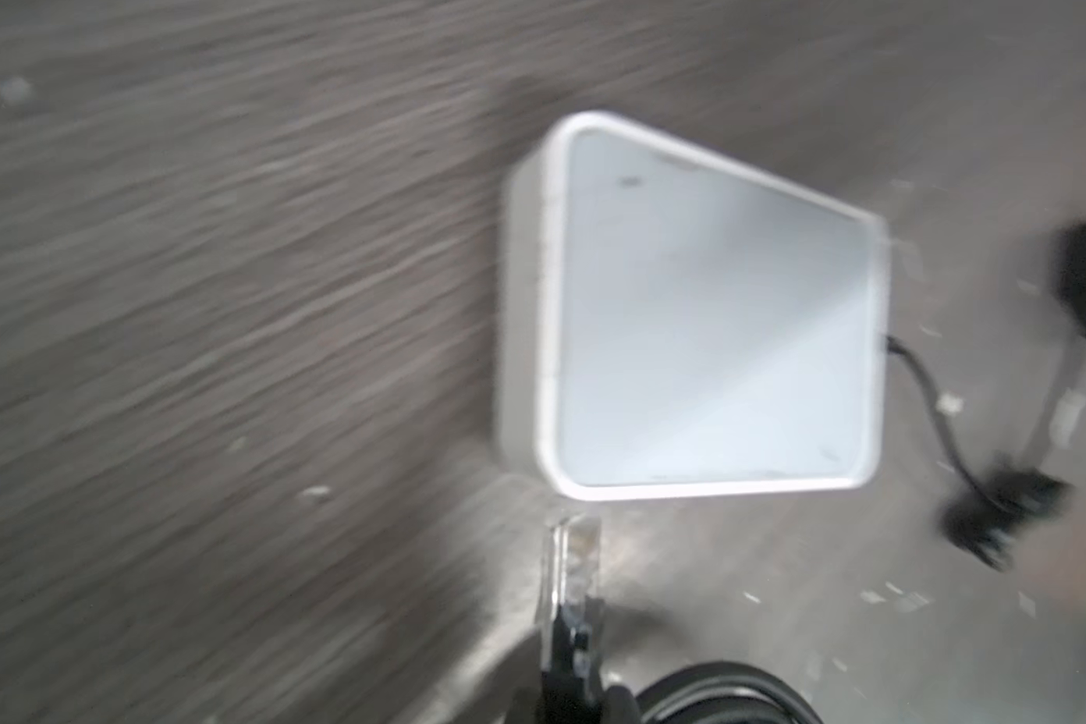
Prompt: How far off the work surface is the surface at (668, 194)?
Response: about 2.2 cm

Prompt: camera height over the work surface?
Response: about 10.8 cm

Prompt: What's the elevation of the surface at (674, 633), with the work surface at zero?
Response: about 0.0 cm

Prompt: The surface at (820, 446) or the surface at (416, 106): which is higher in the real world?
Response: the surface at (820, 446)

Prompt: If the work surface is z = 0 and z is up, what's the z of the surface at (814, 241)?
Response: about 2.2 cm

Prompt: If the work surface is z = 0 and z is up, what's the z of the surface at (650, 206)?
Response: about 2.2 cm

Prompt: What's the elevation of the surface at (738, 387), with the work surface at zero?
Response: about 2.2 cm

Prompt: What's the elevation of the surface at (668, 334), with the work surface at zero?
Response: about 2.2 cm

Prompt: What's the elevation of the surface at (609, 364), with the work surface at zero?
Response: about 2.2 cm

